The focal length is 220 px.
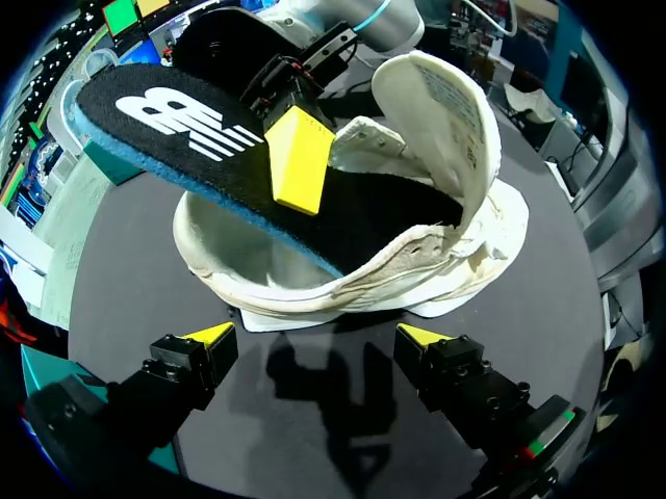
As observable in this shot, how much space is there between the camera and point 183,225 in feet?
0.287

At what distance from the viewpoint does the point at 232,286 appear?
102 millimetres

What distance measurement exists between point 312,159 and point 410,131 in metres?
0.060

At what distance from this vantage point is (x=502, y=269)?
135mm

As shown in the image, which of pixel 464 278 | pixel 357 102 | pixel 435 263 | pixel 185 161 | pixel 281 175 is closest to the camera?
pixel 185 161

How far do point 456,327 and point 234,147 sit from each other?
0.200 meters

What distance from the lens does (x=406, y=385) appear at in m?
0.144

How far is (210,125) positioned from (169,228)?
24.3 centimetres

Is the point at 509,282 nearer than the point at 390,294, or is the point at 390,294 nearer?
the point at 390,294

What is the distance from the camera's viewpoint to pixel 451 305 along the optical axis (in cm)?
15.4

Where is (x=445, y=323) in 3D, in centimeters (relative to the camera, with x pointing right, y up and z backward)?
(10.3, -6.4, -16.1)

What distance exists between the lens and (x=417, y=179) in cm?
13.6

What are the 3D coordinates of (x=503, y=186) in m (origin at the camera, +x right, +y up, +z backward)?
(0.162, 0.057, -0.146)

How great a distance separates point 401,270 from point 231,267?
0.084 m

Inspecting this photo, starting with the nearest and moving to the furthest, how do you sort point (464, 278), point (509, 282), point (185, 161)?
1. point (185, 161)
2. point (464, 278)
3. point (509, 282)

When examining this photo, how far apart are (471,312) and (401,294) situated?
0.103 meters

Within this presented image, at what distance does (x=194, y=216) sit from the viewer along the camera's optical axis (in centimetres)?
9.2

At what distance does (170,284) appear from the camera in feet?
0.660

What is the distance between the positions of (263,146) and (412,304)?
122mm

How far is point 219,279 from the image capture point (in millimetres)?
100

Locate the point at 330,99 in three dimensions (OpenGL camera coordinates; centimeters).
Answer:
(0.8, 26.9, -32.9)

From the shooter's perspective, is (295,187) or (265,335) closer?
(295,187)

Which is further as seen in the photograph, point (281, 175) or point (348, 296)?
point (348, 296)
